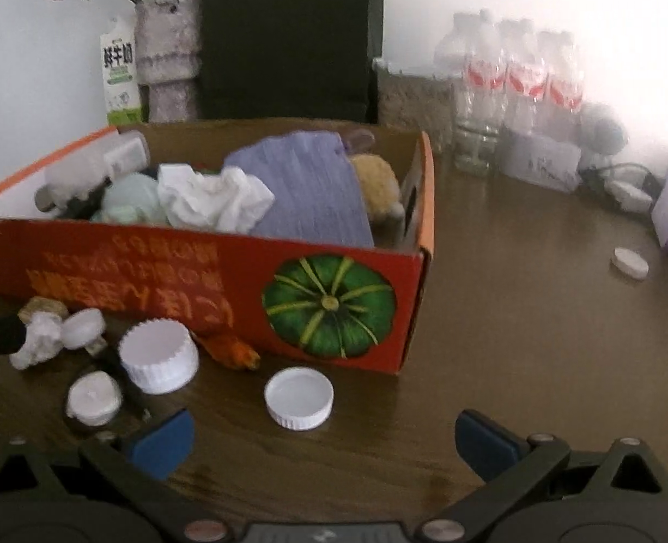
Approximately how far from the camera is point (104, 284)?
0.201 metres

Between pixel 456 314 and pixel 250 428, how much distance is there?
144 mm

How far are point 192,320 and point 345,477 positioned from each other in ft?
0.364

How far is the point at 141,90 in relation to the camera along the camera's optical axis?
0.615 metres

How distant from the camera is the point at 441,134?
527 mm

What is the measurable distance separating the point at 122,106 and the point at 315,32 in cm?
38.3

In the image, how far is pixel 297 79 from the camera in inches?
20.64

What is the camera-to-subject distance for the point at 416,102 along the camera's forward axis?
508mm

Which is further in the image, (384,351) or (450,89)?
(450,89)

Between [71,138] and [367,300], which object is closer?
[367,300]

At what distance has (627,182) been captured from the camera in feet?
1.715

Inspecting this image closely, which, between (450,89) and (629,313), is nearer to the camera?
(629,313)

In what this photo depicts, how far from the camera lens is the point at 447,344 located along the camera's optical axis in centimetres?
22.3

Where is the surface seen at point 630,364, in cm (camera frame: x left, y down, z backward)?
(-19.8, 5.6, -21.1)

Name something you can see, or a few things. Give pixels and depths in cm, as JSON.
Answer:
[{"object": "smaller white cap", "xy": [299, 398], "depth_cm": 17.5}, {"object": "large ribbed white cap", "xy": [159, 356], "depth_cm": 18.0}, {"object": "orange cardboard box", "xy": [151, 271], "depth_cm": 18.7}, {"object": "crumpled white tissue", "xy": [42, 339], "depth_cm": 18.0}]

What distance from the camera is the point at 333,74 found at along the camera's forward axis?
508 mm

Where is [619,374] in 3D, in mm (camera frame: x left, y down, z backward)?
(-181, 59, -204)

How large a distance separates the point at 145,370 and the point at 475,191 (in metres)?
0.387
